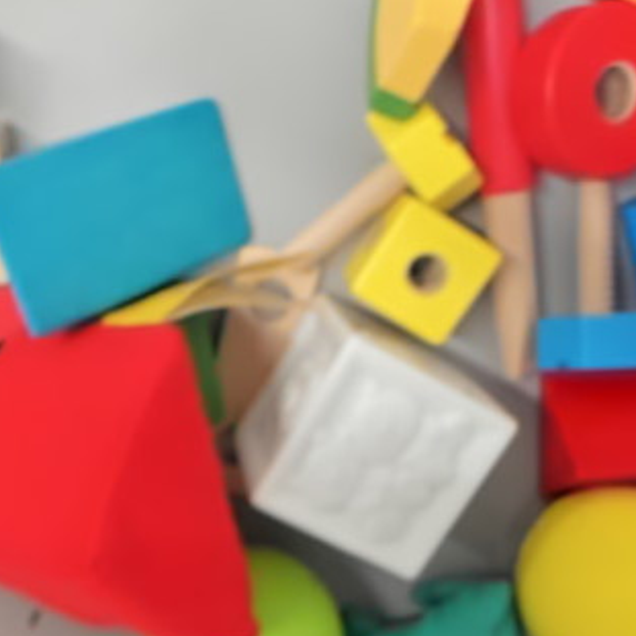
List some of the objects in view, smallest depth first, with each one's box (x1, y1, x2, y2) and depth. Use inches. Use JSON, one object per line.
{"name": "white textured cube", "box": [237, 299, 517, 579], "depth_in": 11.1}
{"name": "yellow cube with hole", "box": [368, 104, 483, 211], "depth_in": 11.2}
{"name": "yellow cube with hole", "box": [346, 196, 501, 346], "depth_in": 12.1}

